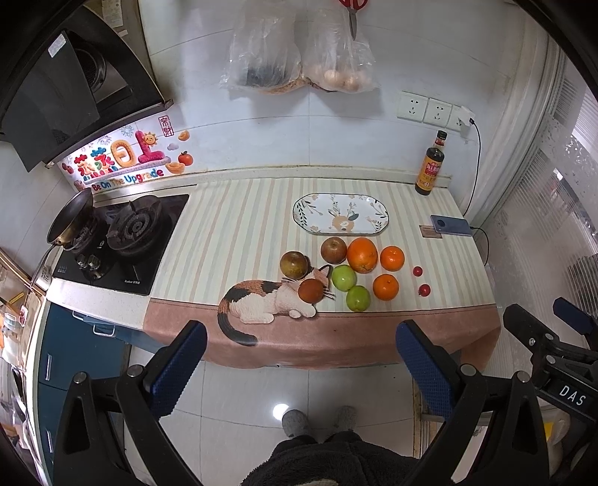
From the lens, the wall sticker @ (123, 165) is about 68 cm away.
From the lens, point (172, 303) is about 52 cm away.
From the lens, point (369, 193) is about 73 cm away.
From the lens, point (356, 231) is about 62 cm away.
